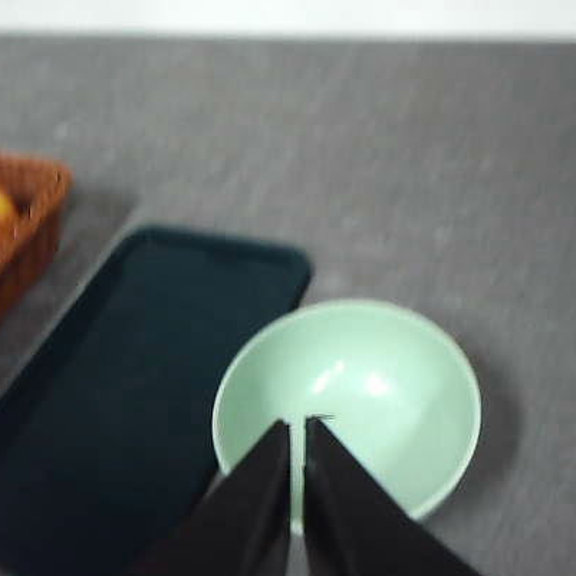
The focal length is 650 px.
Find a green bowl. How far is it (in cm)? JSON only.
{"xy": [371, 365], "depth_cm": 39.3}
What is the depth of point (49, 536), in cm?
36.6
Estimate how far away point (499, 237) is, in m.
0.463
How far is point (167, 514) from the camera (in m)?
0.362
